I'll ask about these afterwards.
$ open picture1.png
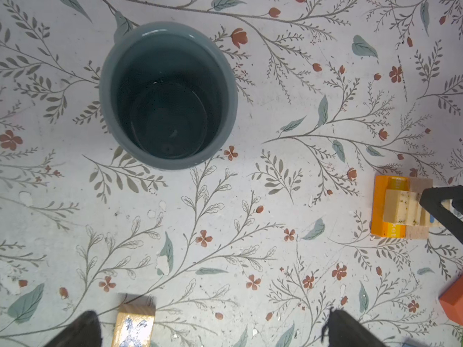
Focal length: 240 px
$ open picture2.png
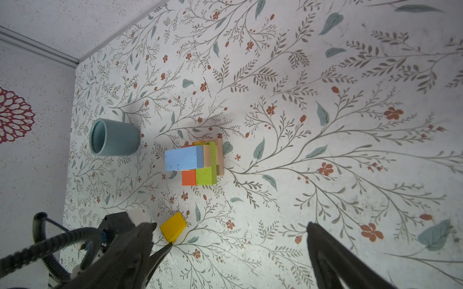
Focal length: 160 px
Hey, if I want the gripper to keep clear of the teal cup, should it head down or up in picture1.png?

Down.

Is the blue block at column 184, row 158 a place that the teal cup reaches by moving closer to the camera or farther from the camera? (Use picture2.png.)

Closer.

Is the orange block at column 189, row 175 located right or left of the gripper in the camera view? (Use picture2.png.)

Left.

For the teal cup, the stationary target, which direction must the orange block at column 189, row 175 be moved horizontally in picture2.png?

Left.

